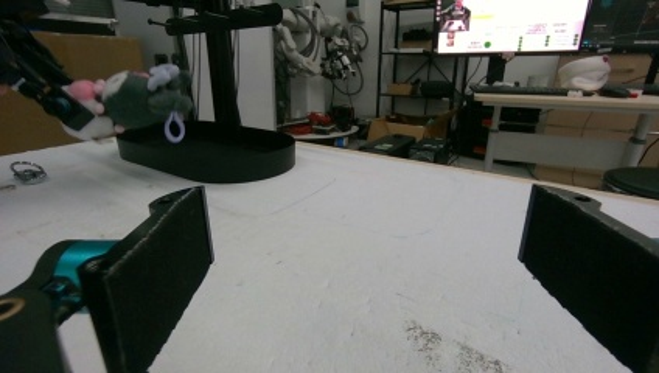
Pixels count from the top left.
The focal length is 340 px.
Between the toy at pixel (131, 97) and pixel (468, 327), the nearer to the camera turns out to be pixel (468, 327).
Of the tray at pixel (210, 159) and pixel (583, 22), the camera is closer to the tray at pixel (210, 159).
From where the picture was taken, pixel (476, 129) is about 261 cm away.
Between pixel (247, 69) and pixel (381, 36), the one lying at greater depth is pixel (381, 36).
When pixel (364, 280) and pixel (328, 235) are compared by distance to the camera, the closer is pixel (364, 280).
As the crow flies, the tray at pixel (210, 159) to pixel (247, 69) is 138 cm.
